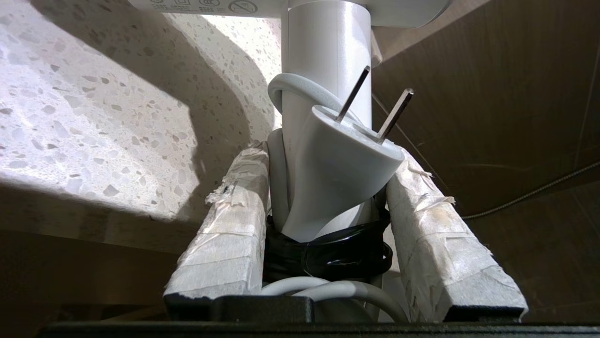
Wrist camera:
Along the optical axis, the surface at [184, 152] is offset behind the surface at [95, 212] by 4.2 centimeters.
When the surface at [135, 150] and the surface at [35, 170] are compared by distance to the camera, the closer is the surface at [35, 170].
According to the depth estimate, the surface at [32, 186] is 9.3 centimeters from the camera.
